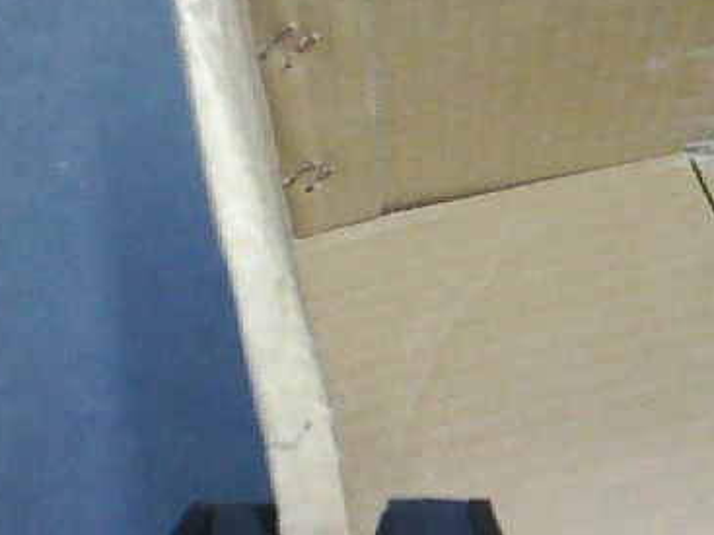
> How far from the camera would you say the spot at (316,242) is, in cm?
34.0
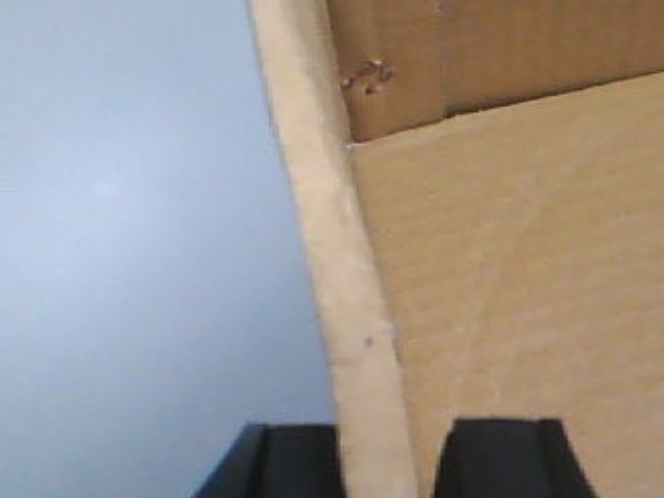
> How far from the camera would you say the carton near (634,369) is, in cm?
29.1
